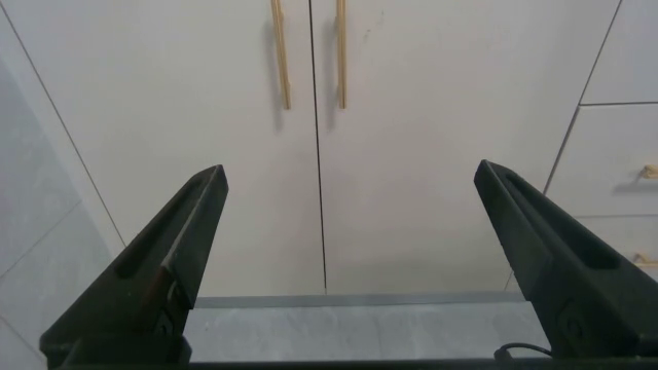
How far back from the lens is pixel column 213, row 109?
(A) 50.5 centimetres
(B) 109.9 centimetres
(A)
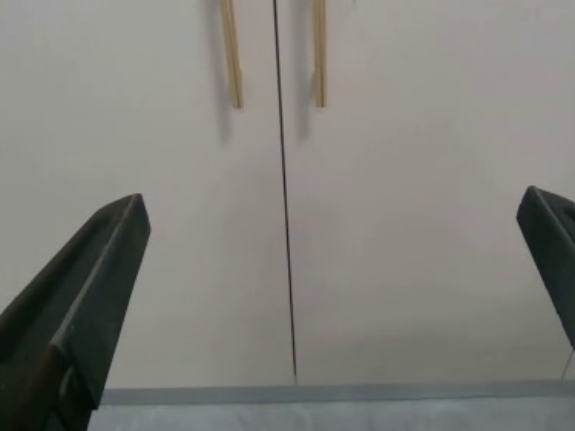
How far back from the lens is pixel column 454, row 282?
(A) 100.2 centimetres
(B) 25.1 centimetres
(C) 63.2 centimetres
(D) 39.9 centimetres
(C)
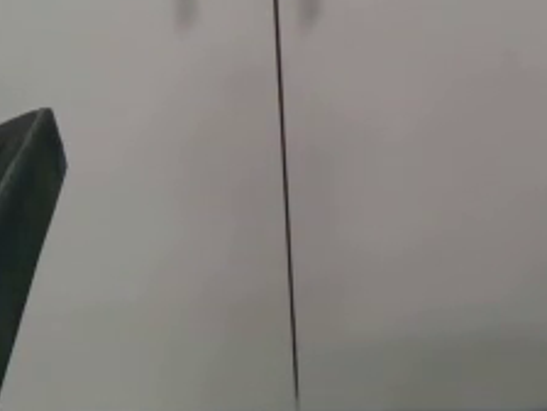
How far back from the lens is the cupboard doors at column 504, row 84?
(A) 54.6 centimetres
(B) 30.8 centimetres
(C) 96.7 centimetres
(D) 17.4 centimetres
(A)
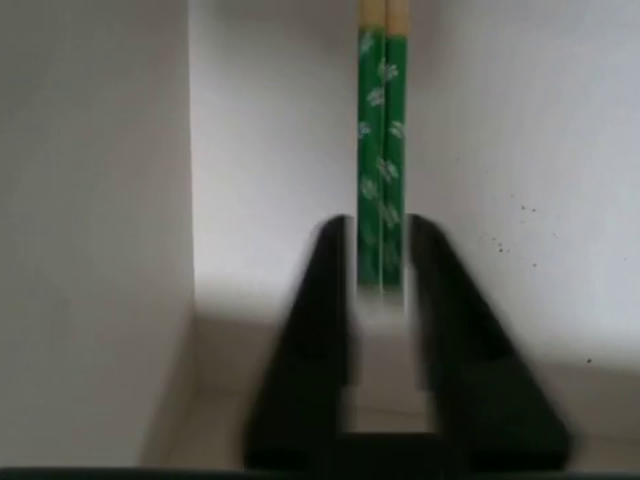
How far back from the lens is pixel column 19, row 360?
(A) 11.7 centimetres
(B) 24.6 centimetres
(A)
